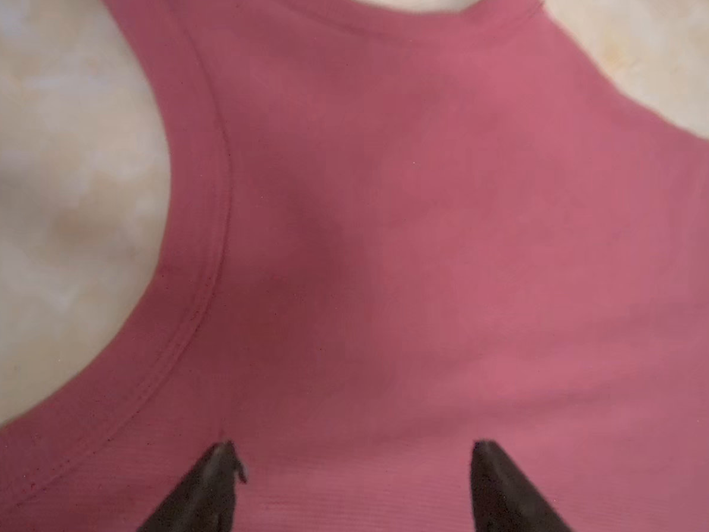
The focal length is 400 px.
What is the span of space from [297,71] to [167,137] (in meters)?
0.059

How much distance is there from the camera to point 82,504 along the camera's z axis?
0.120 m

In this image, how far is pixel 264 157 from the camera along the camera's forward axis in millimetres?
154

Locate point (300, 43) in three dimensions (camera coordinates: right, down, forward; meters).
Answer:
(-0.023, -0.090, 0.167)

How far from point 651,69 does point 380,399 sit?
271 mm

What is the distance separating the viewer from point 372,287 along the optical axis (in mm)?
163

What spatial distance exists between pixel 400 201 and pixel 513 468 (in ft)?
0.362

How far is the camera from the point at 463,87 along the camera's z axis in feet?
0.643

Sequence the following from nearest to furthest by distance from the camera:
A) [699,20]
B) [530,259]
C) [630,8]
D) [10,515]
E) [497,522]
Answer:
[497,522]
[10,515]
[530,259]
[630,8]
[699,20]

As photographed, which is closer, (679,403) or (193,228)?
(193,228)

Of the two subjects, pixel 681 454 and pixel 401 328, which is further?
pixel 681 454

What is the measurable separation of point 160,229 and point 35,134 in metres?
0.047

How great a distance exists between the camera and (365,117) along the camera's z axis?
0.567ft

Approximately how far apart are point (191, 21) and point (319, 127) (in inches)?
2.43

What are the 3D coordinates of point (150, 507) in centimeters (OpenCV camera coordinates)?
(-6.2, 6.8, 12.6)

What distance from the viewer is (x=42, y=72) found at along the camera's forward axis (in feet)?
0.426

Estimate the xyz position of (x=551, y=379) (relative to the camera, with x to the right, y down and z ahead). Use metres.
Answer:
(0.091, 0.048, 0.189)

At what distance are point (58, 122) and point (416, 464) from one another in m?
0.171

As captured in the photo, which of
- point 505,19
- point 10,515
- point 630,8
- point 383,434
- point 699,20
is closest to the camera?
point 10,515

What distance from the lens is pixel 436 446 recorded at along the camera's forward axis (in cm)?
16.3

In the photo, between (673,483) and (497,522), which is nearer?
(497,522)

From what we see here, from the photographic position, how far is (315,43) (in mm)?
169

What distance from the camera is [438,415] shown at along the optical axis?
0.543 feet
